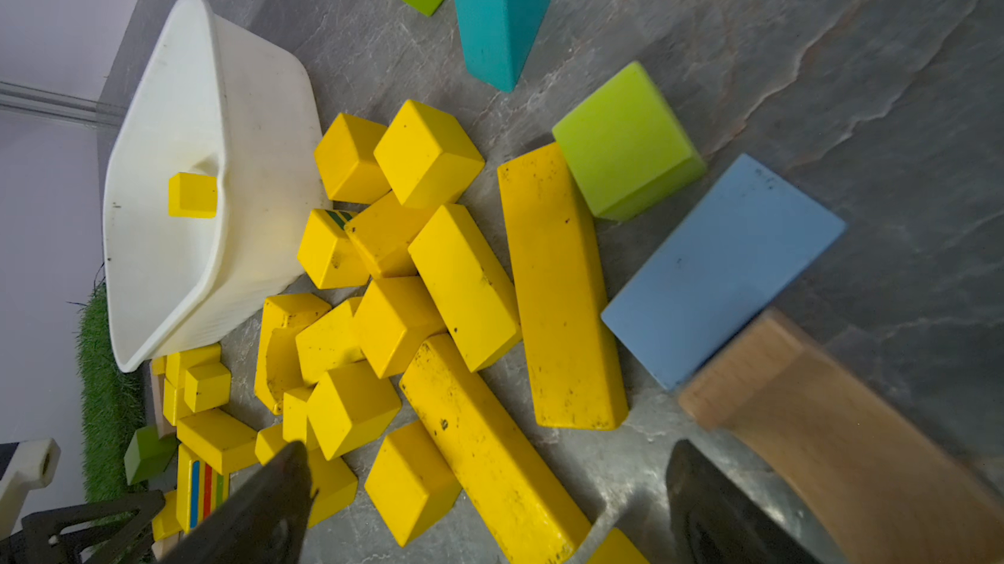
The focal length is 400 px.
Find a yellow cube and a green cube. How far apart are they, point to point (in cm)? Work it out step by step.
Yellow cube: pixel (428, 156), depth: about 15.8 cm
Green cube: pixel (630, 151), depth: about 11.0 cm
Offset across the image: about 6.3 cm
Depth offset = 15.8 - 11.0 = 4.8 cm
Total distance = sqrt(offset across the image^2 + depth offset^2) = sqrt(6.3^2 + 4.8^2) = 7.9 cm
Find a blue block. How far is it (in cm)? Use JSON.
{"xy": [757, 230], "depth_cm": 10.4}
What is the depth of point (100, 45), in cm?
59.4
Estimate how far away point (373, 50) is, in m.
0.227
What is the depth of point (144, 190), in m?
0.327
